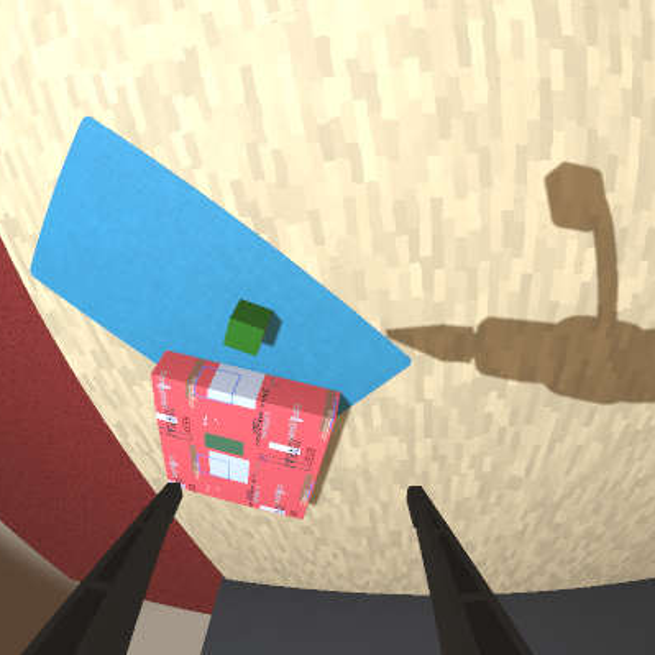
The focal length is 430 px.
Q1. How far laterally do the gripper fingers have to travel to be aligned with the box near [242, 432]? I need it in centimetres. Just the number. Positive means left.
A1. 7

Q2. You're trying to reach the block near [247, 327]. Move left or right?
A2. left

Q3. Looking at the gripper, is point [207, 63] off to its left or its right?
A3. left

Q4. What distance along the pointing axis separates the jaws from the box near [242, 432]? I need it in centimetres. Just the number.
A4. 27

